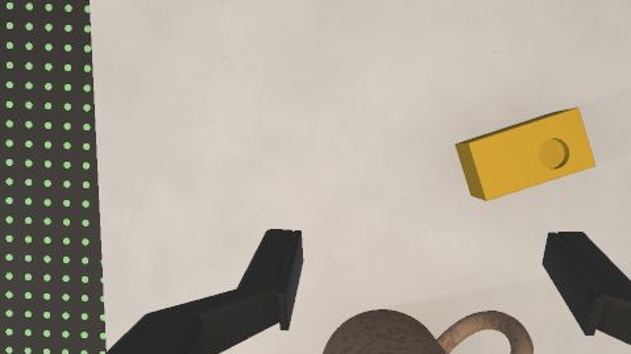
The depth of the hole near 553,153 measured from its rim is 0.6 cm.
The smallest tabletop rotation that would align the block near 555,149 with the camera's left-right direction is 18 deg.
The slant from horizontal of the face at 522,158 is 0 deg.
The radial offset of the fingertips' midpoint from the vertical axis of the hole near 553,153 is 9.6 cm.
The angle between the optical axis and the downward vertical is 5 deg.
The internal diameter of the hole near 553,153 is 1.7 cm.
